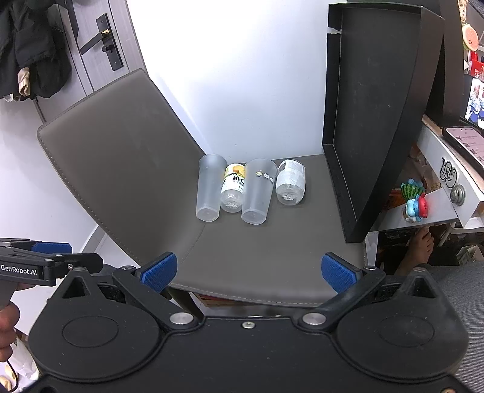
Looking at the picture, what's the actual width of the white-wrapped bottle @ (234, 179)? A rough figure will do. About 2 in.
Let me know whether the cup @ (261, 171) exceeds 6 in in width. No.
